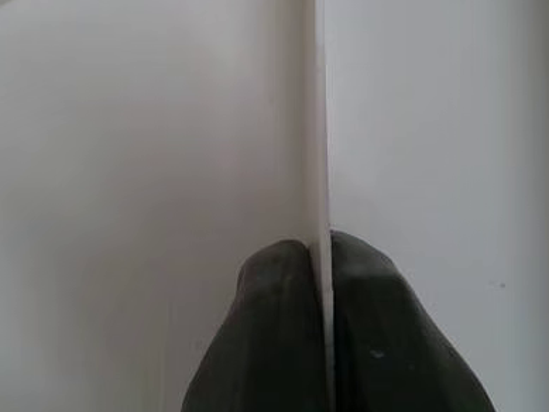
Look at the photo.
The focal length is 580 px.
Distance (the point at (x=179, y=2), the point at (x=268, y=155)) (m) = 0.044
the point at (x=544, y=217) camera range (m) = 0.110
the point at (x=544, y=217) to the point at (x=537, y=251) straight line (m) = 0.007
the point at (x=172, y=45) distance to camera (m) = 0.129
